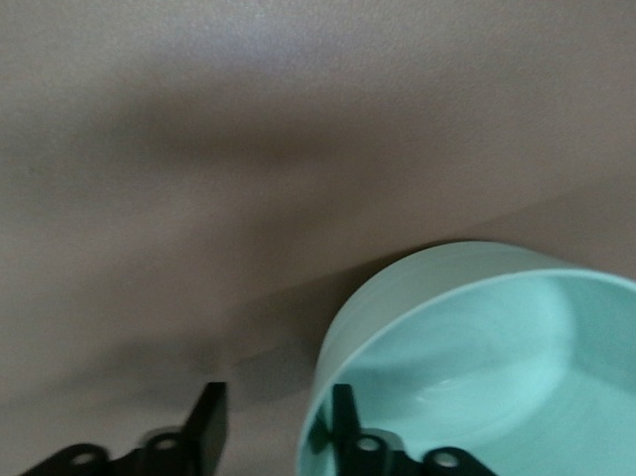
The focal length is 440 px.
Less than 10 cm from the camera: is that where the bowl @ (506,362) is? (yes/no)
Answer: No.
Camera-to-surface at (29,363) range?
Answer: 15.3 cm.
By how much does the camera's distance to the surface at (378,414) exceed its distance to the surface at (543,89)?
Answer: 4.7 cm.
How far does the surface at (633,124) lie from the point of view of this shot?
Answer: 13.8 cm.
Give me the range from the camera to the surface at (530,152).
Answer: 13.9 cm.
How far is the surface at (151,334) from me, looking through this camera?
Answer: 15.3 cm.
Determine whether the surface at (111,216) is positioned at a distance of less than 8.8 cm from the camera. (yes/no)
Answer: No.
